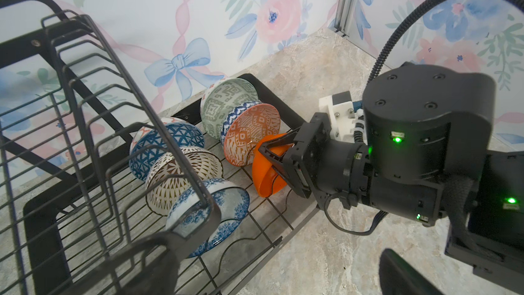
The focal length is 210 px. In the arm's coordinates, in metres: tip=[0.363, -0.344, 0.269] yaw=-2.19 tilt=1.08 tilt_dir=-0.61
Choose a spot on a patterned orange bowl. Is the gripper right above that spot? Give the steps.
Patterned orange bowl: at (253, 121)
Where the gripper would land: (281, 287)
Gap right in the image ~ -0.044 m
Gap up in the image ~ 0.224 m
Image right, in the arm's axes = (cos(yaw), sin(yaw)) = (cos(-2.19), sin(-2.19)) = (-0.580, -0.814)
Image up, in the arm's axes = (-sin(yaw), cos(yaw)) = (0.814, -0.580)
Move = gap right * image right + gap up * image up = -0.044 * (-0.580, -0.814) + 0.224 * (0.814, -0.580) = (0.208, -0.094) m
Target = tip + move = (0.363, -0.344) + (0.208, -0.094) = (0.571, -0.438) m
Distance to move = sqrt(0.208**2 + (-0.094)**2) = 0.228 m
Lined up (within 0.02 m)? 0.228 >= 0.02, so no
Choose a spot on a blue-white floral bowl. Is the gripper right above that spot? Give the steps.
Blue-white floral bowl: at (218, 184)
Where the gripper would land: (281, 287)
Gap right in the image ~ -0.079 m
Gap up in the image ~ 0.102 m
Image right, in the arm's axes = (cos(yaw), sin(yaw)) = (cos(-2.19), sin(-2.19)) = (-0.580, -0.814)
Image up, in the arm's axes = (-sin(yaw), cos(yaw)) = (0.814, -0.580)
Move = gap right * image right + gap up * image up = -0.079 * (-0.580, -0.814) + 0.102 * (0.814, -0.580) = (0.129, 0.005) m
Target = tip + move = (0.363, -0.344) + (0.129, 0.005) = (0.492, -0.339) m
Distance to move = sqrt(0.129**2 + 0.005**2) = 0.129 m
Lined up (within 0.02 m)? 0.129 >= 0.02, so no
